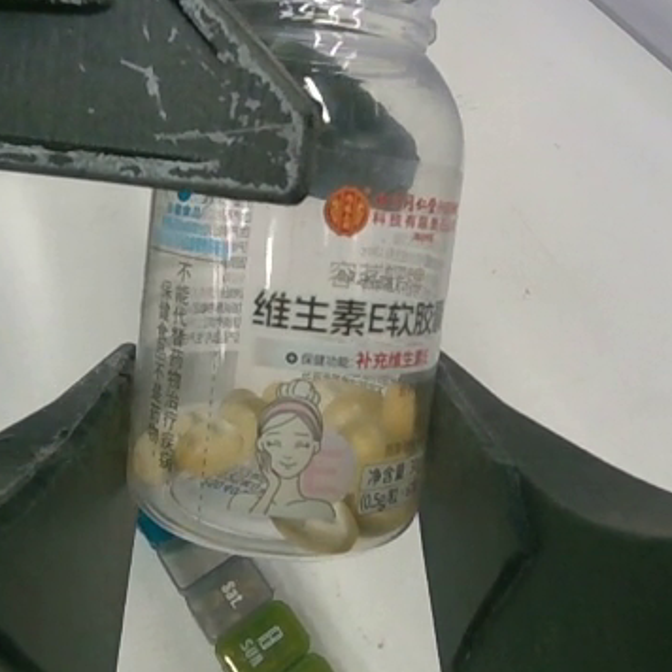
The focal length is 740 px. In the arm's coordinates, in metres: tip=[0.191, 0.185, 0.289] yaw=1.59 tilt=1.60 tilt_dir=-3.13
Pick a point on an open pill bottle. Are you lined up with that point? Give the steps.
Open pill bottle: at (323, 306)
Going straight down, the gripper lands at: (263, 667)
Gap right in the image ≈ 0.005 m
Gap up in the image ≈ -0.020 m, ignoring height (the point only appears above the landing spot because of the viewpoint)
Image right, in the arm's axes = (cos(yaw), sin(yaw)) = (cos(1.59), sin(1.59)) = (-0.019, 1.000)
Image up, in the arm's axes = (-sin(yaw), cos(yaw)) = (-1.000, -0.019)
Move = gap right × image right + gap up × image up = 0.005 × (-0.019, 1.000) + (-0.020) × (-1.000, -0.019) = (0.020, 0.005) m
New position = tip + move = (0.191, 0.185) + (0.020, 0.005) = (0.211, 0.190) m
Length of the move = √(0.020² + 0.005²) = 0.021 m
Lined up (within 0.02 m)? 0.021 ≥ 0.02, so no
